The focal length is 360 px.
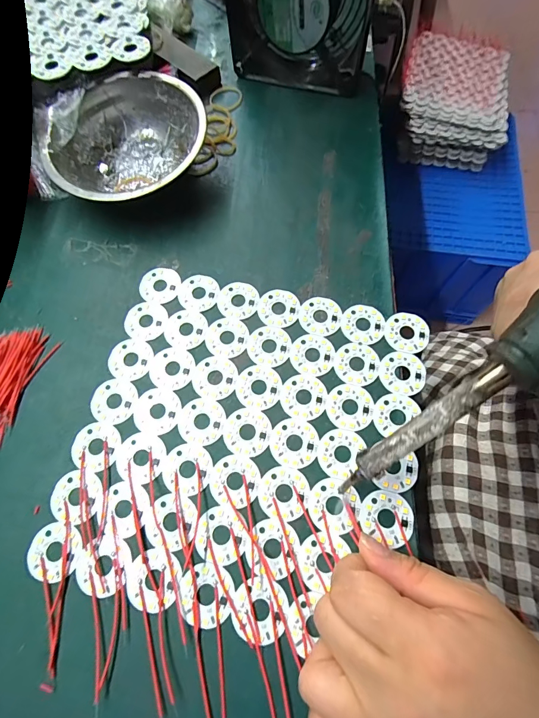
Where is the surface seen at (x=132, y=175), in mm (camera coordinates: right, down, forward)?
(-118, -158, 310)

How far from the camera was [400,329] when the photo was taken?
0.839ft

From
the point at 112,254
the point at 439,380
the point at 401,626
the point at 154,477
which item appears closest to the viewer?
the point at 401,626

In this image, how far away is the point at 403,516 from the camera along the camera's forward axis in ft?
0.70

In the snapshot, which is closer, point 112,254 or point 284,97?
point 112,254

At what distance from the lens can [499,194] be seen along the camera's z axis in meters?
0.91

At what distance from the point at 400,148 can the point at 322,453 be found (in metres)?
0.95

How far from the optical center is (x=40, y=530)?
21.5 cm

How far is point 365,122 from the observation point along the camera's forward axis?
13.02 inches

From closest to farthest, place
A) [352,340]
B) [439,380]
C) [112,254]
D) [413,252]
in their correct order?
[352,340] < [112,254] < [439,380] < [413,252]

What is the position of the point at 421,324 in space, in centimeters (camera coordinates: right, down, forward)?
(10.8, -2.5, 25.6)

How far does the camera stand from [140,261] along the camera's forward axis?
28.4 centimetres

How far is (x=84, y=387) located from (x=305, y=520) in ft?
0.56

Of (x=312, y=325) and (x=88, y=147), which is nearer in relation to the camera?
(x=312, y=325)

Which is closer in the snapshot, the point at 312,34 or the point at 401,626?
the point at 401,626

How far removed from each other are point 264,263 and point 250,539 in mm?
192

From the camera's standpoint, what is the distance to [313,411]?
9.31 inches

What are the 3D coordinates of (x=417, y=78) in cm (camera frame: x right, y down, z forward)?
(34.5, -65.4, 84.1)

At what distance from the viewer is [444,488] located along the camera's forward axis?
26.6cm

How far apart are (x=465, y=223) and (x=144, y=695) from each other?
1015 millimetres

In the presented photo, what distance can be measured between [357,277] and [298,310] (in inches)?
2.13

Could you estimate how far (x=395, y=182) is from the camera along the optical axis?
0.93m

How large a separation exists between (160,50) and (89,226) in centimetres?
20.6
